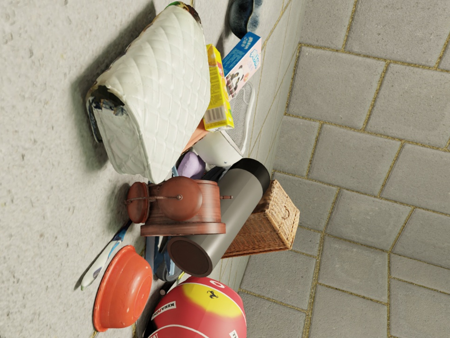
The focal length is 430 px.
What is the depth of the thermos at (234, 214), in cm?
75.2
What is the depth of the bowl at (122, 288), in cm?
63.2
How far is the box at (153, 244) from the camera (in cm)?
72.8
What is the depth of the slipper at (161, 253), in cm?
84.6
